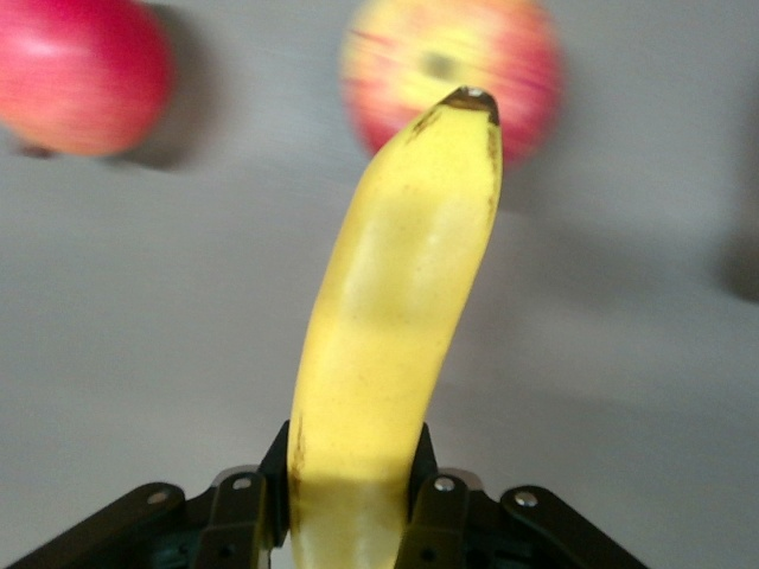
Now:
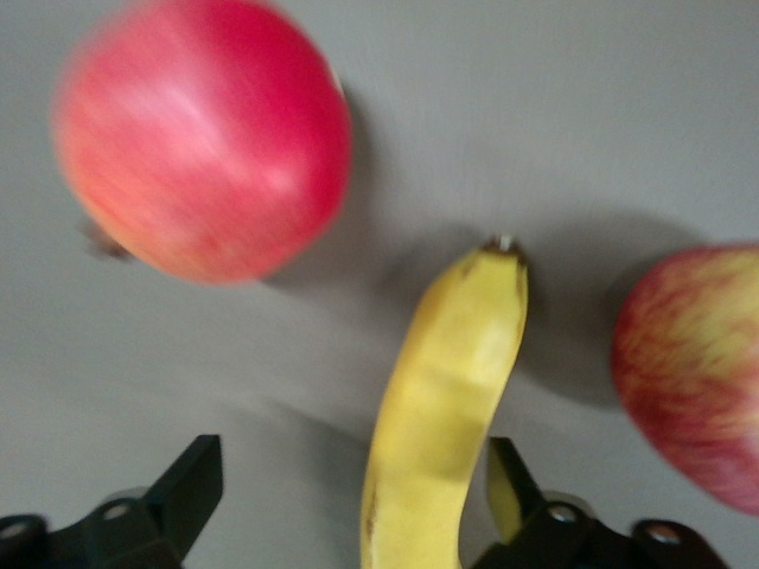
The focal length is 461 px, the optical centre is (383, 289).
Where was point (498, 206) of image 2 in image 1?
[287, 53]
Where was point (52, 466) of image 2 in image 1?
[69, 351]
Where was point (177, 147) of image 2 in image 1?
out of view
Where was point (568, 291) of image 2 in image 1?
hidden
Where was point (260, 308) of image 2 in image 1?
[158, 190]
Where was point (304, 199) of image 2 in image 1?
[91, 59]
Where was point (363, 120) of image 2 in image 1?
[180, 25]
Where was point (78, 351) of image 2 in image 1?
[61, 260]
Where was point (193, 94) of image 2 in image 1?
out of view
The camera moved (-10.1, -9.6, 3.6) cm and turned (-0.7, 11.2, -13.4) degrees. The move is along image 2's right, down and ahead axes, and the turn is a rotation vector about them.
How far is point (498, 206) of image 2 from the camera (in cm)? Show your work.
Same point in image 1: (287, 53)
Lens distortion: small
Without the rotation = (287, 53) rotated by (0.7, -11.2, 13.4) degrees = (251, 6)
Disparity in x = 251 - 498 = -247 px
Pixels from centre = 251 - 383 = -132 px
Depth = (focal length × move right - pixels from centre × move ahead) / disparity = (461 × (-10.1) - (-132) × 3.6) / (-247) = (-4656.1 - (-475.2)) / (-247) = -4180.9 / (-247) = 16.9 cm
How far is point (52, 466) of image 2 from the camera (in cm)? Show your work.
Same point in image 1: (69, 351)
Lens distortion: small
Without the rotation = (69, 351) rotated by (0.7, -11.2, 13.4) degrees = (-91, 256)
Disparity in y = 256 - 466 = -210 px
Pixels from centre = 256 - 289 = -33 px
Depth = (focal length × move down - pixels from centre × move ahead) / disparity = (461 × (-9.6) - (-33) × 3.6) / (-210) = (-4425.6 - (-118.8)) / (-210) = -4306.8 / (-210) = 20.5 cm
